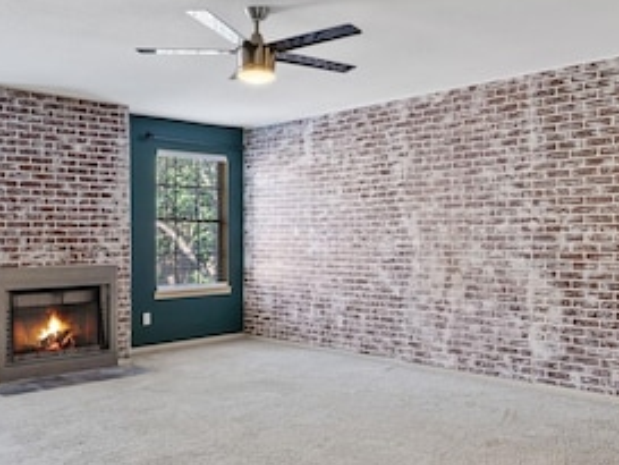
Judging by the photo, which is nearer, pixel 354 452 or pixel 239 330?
pixel 354 452

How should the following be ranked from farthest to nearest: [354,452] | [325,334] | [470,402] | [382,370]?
[325,334] > [382,370] > [470,402] > [354,452]

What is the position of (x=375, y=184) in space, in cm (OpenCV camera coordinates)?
(64, -46, 678)

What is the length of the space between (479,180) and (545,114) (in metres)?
0.77

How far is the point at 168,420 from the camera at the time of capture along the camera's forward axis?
179 inches

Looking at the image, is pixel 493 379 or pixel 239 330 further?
pixel 239 330

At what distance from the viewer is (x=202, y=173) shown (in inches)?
318

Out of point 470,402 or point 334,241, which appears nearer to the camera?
point 470,402

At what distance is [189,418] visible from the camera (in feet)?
15.1

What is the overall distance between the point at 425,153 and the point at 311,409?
105 inches

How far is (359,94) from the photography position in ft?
20.6

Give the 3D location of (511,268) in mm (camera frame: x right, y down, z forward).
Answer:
(1640, 295, 5641)

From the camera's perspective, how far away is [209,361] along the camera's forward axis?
662 cm

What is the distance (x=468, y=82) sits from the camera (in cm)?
587

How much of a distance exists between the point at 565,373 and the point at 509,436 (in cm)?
135

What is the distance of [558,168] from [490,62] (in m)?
0.97

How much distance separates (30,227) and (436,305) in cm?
362

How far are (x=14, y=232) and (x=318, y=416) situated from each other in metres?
3.15

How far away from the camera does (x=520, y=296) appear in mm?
5572

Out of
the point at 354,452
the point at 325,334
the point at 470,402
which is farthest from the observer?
the point at 325,334

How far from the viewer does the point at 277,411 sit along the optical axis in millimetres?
4768

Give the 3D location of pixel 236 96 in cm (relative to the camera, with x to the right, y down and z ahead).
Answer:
(-65, -122, 631)

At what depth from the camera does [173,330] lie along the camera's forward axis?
7.55 metres
